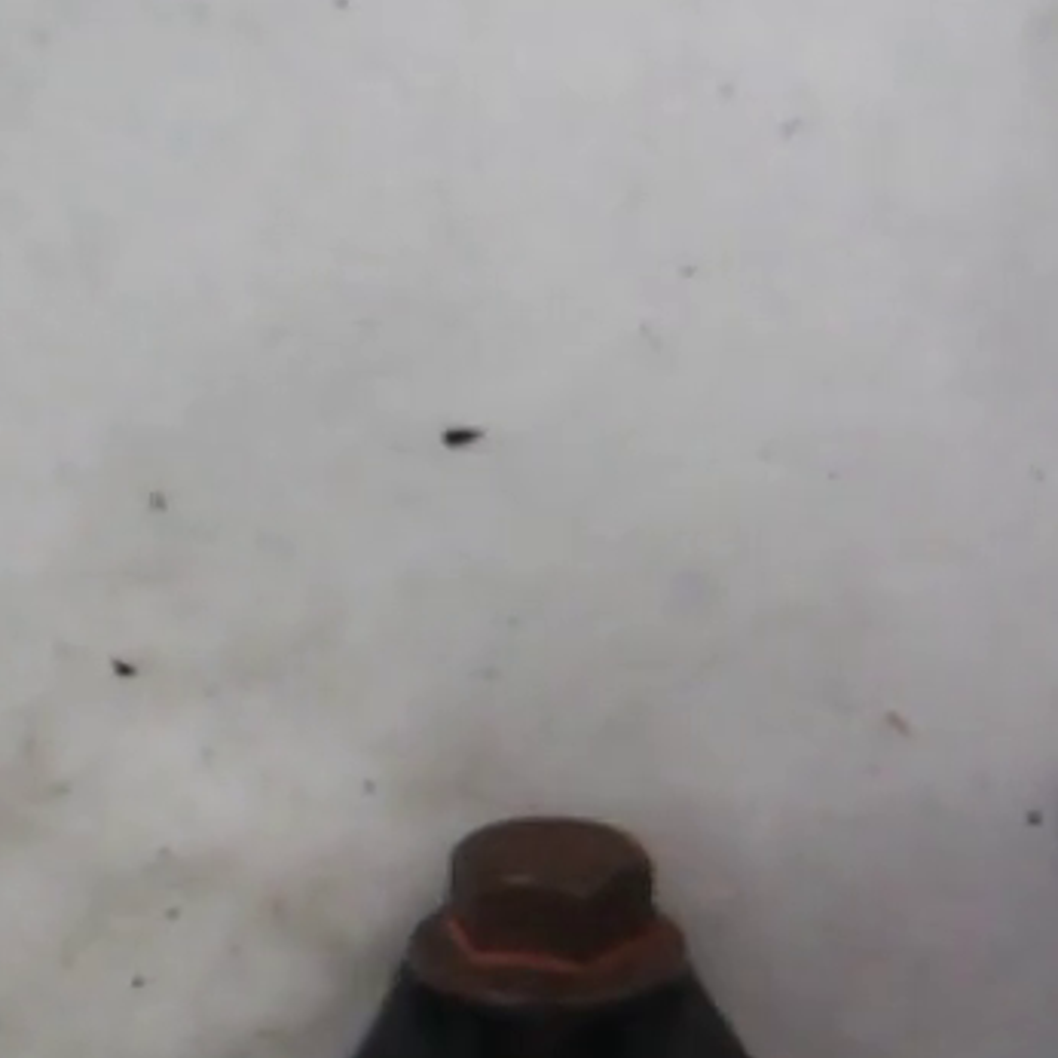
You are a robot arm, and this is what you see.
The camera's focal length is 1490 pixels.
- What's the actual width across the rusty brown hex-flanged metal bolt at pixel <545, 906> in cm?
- 1.8 cm
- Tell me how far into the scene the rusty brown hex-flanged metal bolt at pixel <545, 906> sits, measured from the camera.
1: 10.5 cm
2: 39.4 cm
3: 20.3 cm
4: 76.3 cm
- 1
